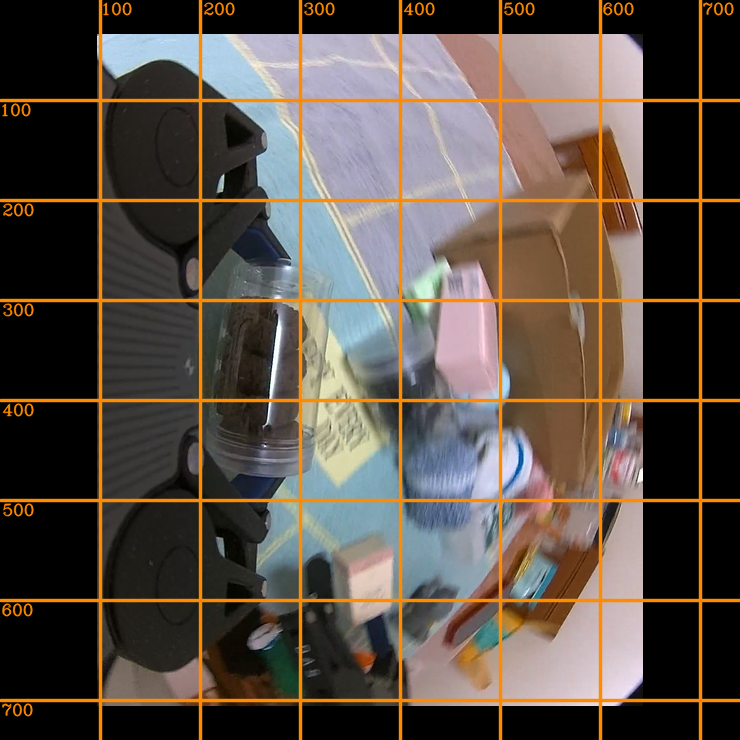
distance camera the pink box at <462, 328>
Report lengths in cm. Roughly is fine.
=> 17 cm
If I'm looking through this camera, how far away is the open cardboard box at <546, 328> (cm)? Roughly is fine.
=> 19 cm
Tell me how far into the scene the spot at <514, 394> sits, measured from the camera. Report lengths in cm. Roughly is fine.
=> 26 cm
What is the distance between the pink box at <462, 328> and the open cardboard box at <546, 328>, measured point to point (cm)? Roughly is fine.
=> 8 cm
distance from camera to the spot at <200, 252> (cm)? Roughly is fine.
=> 6 cm
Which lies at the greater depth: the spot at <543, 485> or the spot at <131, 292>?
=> The spot at <543, 485>
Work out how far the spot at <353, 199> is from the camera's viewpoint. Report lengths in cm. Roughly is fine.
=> 19 cm
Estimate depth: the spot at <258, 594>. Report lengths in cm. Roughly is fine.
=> 8 cm
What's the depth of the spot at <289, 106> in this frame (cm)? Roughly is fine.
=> 16 cm
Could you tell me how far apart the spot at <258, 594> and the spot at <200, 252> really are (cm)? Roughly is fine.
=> 10 cm
